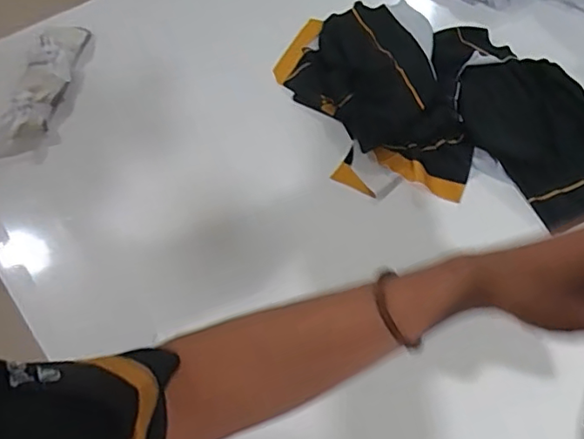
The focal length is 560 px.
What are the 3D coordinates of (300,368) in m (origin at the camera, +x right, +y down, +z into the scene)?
(0.008, 0.097, 0.391)

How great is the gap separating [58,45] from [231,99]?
0.353 metres

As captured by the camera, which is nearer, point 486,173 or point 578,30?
point 486,173

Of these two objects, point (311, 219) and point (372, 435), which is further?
point (311, 219)

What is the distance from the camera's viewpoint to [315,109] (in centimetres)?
92.4

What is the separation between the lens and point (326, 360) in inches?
15.43

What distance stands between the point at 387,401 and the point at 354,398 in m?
0.039

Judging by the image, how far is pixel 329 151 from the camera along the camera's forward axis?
869mm

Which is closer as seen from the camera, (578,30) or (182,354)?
(182,354)

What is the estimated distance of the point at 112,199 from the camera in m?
0.922

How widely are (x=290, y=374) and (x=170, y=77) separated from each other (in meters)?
0.707

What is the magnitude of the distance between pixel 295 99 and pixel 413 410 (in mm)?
524

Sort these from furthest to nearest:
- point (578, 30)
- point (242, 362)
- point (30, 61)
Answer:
1. point (30, 61)
2. point (578, 30)
3. point (242, 362)

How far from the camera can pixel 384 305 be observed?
14.57 inches

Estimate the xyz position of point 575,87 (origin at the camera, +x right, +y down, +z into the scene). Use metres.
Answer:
(0.447, -0.206, 0.808)

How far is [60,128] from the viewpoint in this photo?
96.7 centimetres

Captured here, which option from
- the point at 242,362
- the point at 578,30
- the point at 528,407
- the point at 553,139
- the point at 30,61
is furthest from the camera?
the point at 30,61

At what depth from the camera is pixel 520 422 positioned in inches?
24.15

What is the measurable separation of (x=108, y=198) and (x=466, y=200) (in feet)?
1.773

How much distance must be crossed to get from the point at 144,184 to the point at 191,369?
0.560m

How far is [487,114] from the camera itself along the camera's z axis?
82.0 cm

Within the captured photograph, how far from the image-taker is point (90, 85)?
1.003 metres

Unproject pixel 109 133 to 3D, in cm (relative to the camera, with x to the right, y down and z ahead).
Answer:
(-28.3, -14.1, 95.9)
